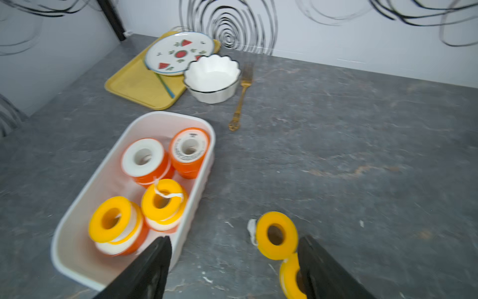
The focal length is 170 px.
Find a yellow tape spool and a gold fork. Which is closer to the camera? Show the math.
Yellow tape spool: at (277, 243), depth ≈ 25.1 cm
Gold fork: at (246, 80), depth ≈ 44.5 cm
Compare the depths: 25.1 < 44.5
Answer: yellow tape spool
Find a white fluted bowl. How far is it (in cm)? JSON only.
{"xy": [213, 74], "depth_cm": 45.6}
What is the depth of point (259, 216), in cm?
27.4
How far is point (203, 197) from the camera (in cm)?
29.5
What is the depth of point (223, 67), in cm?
45.0
